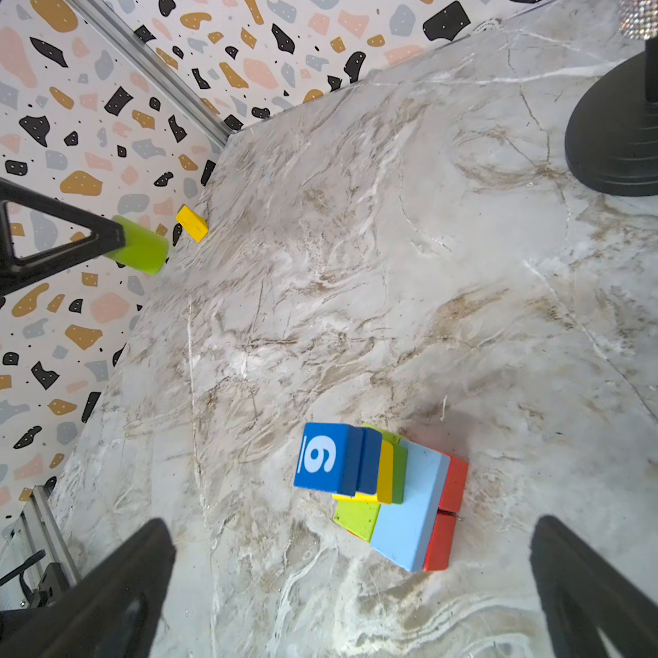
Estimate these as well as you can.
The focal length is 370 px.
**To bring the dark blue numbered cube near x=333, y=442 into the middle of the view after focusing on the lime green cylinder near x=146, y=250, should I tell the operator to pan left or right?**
right

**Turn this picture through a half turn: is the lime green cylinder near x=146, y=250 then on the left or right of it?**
right

